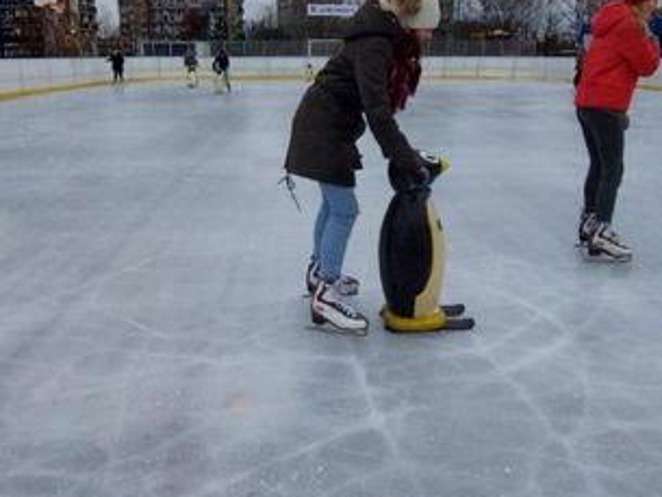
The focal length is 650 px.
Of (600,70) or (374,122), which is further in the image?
(600,70)

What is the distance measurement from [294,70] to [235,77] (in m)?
2.16

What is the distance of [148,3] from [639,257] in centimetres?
7210

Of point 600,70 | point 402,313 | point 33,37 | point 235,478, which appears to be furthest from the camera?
point 33,37

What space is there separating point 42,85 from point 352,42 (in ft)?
54.5

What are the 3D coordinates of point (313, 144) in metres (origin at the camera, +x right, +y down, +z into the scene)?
(-0.06, -0.39, 2.34)

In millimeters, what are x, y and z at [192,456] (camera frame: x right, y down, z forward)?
(-377, 553, 1842)

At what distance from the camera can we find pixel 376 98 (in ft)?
6.95

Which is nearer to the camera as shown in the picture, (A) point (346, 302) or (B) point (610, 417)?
(B) point (610, 417)

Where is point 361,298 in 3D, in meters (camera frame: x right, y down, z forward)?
(0.13, 0.21, 2.93)

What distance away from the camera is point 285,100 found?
13.8 meters

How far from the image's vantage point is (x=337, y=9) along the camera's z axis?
105ft

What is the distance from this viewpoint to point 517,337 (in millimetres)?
2547

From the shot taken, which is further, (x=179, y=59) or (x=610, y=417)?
(x=179, y=59)

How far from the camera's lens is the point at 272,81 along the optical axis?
71.2 ft

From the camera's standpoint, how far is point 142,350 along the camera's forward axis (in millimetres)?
2437

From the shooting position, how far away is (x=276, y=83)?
20.7 meters

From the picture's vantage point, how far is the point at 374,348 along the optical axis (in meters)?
2.47

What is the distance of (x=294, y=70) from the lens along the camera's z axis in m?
23.1

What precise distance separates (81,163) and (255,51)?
19.9 meters

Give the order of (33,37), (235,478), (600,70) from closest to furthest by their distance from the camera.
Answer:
1. (235,478)
2. (600,70)
3. (33,37)

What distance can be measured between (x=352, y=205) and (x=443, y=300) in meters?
0.75

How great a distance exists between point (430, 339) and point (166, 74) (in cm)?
2150
